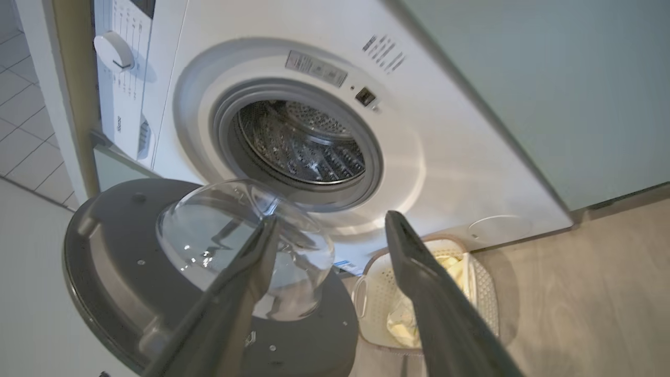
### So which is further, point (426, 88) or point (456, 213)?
point (456, 213)

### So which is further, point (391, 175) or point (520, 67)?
point (391, 175)

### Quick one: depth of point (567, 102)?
28.1 centimetres

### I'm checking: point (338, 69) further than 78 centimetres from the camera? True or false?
false

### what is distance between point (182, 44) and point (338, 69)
20.5 centimetres

